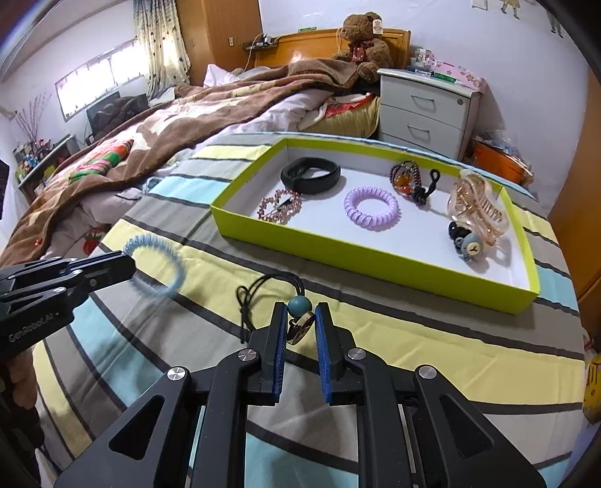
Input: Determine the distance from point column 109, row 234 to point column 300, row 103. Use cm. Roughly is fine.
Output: 71 cm
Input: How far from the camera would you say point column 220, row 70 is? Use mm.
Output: 1428 mm
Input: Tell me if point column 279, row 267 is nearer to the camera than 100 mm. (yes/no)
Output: no
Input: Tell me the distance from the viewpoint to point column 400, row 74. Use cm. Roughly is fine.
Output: 65 cm
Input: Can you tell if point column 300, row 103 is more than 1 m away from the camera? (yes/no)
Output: no
